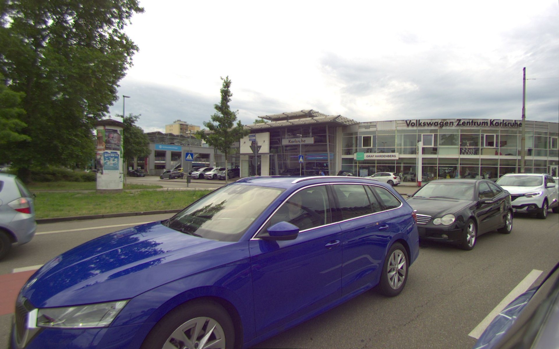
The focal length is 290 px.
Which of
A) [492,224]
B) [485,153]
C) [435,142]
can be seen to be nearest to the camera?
[492,224]

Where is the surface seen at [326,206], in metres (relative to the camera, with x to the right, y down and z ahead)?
(0.74, 0.49, 4.24)

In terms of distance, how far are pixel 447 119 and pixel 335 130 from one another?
12.4 meters

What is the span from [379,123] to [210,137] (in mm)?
24525

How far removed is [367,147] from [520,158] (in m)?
16.5

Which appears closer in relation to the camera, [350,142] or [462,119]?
[462,119]

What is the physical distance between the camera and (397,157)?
33020 millimetres

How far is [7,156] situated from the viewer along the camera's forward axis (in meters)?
20.3

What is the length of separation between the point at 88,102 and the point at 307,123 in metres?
23.0

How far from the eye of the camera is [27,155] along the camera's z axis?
20948 millimetres

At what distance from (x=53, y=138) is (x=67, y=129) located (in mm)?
1276

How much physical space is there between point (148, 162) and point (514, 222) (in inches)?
2660

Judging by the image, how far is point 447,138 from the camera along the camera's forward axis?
3467cm

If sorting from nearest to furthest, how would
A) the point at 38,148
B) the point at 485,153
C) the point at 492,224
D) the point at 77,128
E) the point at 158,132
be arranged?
the point at 492,224 → the point at 38,148 → the point at 77,128 → the point at 485,153 → the point at 158,132

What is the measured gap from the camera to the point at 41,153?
22291 millimetres

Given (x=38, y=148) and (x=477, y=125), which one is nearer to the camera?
(x=38, y=148)

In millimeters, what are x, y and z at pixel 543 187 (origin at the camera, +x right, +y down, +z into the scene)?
(9352, 552, 10089)

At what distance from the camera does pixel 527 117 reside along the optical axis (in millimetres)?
30670

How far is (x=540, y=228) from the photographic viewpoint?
26.0ft

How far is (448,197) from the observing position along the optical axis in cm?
781

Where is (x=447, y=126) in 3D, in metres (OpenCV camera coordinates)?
(18.94, -4.69, 31.86)

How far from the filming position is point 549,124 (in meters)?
32.5

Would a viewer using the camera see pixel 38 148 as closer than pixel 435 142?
Yes
